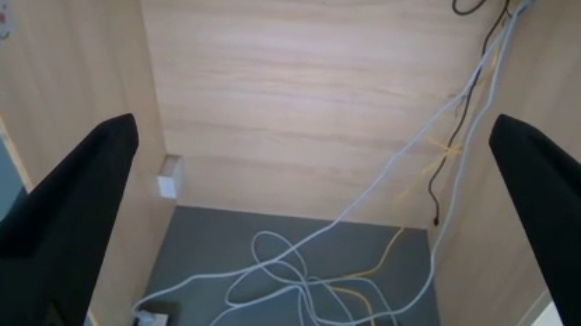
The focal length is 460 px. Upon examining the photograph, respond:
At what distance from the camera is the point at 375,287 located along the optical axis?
1203 mm

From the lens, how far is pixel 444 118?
107.1cm

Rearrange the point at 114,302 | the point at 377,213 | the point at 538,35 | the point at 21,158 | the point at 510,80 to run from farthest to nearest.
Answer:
the point at 377,213, the point at 114,302, the point at 510,80, the point at 538,35, the point at 21,158

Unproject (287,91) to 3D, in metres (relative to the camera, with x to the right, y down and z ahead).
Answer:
(-0.006, -0.162, 1.054)

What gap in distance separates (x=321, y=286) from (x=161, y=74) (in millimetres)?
651

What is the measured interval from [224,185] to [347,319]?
47.0 cm

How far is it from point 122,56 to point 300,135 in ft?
1.483

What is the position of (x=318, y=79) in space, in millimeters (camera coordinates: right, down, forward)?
(62, -185, 1025)

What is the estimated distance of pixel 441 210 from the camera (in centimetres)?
120.6

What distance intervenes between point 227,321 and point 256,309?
7.6cm

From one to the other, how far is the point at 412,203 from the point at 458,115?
1.049ft

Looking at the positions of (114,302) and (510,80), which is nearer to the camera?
(510,80)

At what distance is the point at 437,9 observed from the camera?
2.951 feet

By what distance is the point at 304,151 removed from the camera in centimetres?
117.3

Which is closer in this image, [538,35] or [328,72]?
[538,35]

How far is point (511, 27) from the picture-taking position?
2.862 ft

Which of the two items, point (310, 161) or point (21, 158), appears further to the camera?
point (310, 161)

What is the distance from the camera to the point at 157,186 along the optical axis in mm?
1169

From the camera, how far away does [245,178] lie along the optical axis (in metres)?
1.252

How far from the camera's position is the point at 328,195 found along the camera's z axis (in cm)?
127.8

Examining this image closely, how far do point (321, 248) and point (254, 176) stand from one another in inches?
10.42

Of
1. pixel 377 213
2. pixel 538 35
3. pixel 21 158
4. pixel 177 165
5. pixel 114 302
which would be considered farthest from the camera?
pixel 377 213

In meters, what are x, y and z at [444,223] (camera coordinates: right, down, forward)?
(0.387, 0.151, 1.182)
